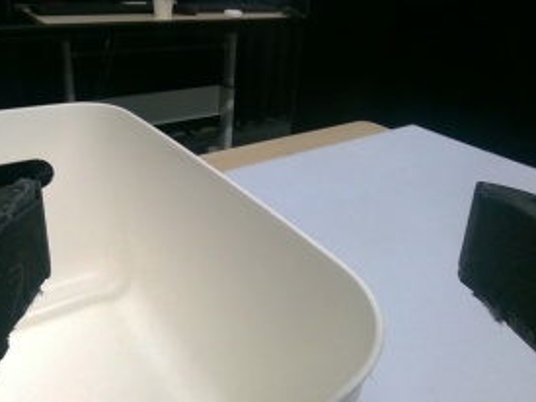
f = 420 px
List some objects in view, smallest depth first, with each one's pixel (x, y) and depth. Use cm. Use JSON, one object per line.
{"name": "desk", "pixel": [225, 160], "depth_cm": 62.3}
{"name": "desk", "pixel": [227, 94], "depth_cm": 204.6}

